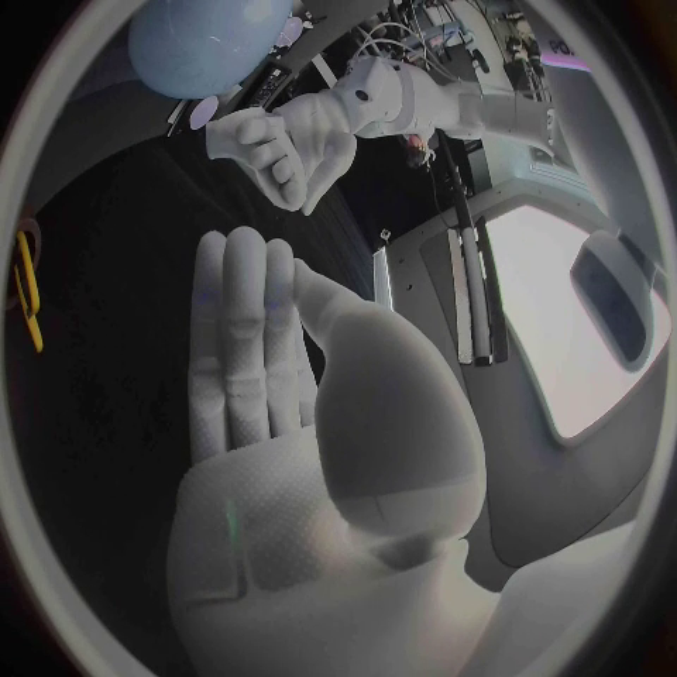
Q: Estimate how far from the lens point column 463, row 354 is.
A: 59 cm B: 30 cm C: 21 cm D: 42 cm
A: D
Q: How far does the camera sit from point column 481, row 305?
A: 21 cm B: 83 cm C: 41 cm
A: C
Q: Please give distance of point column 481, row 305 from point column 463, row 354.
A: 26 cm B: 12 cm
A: B
